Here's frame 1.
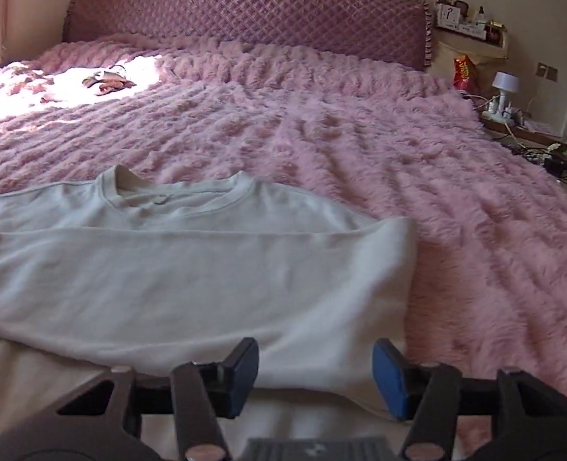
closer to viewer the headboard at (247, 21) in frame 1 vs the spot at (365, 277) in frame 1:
The spot at (365, 277) in frame 1
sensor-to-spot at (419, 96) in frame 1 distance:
1.320 metres
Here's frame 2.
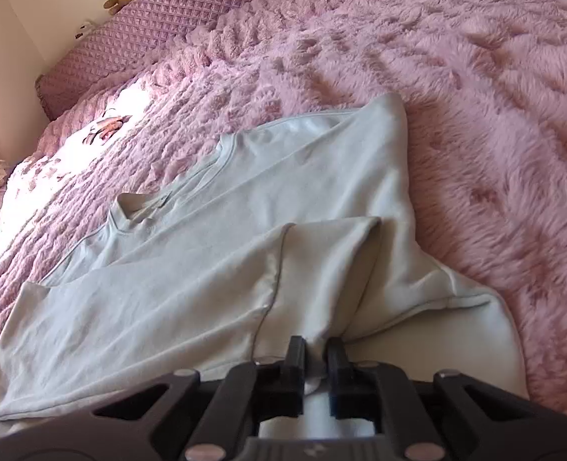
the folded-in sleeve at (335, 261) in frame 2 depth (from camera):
0.185 metres
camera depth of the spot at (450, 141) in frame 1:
0.780 metres
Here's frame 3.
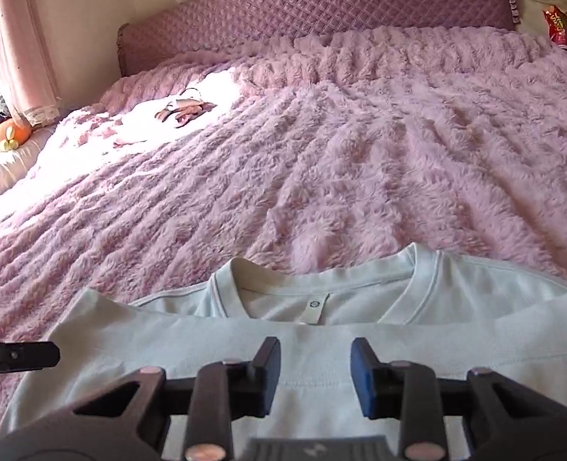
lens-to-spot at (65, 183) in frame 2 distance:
1.018 metres
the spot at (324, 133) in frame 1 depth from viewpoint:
0.713 metres
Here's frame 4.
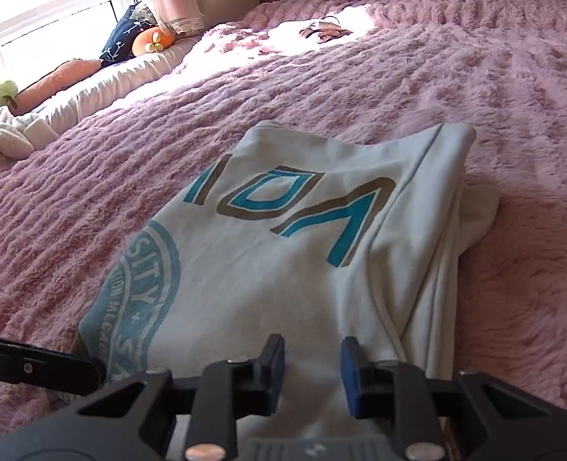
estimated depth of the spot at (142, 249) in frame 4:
0.266 metres
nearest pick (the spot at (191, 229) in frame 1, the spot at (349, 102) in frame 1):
The spot at (191, 229) in frame 1
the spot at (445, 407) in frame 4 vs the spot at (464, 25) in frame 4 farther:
The spot at (464, 25) in frame 4
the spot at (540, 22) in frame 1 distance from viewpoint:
1.687 metres
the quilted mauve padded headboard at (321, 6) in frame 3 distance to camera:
1.533 metres
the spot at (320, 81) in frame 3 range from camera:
1.236 metres
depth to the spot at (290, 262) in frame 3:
0.363 metres
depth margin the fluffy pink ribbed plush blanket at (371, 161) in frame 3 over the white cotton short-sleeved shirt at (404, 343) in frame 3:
0.302 metres
